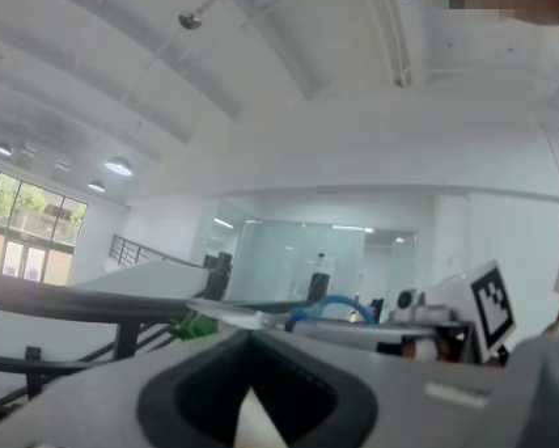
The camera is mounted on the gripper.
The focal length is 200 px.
So how far is the spot at pixel (407,114) from the spot at pixel (267,142) in m? A rough figure will do. Tell me briefly.
~1.8 m

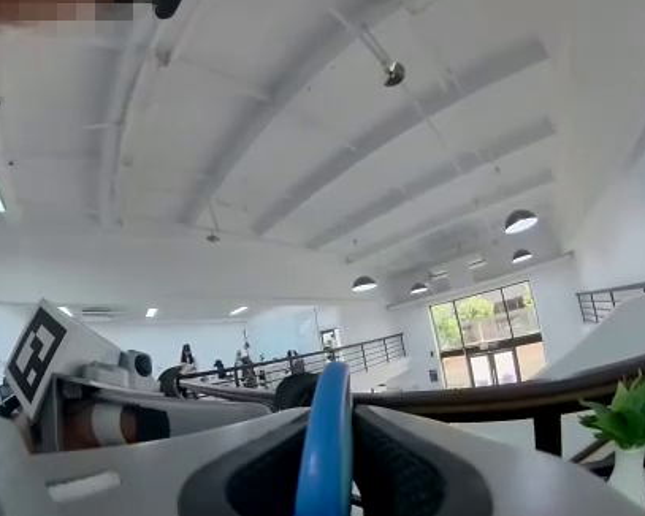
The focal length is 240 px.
So how far is the spot at pixel (141,222) from the blue handle at (320,472) in m? A rough figure will do. Tell me briefly.
~4.7 m

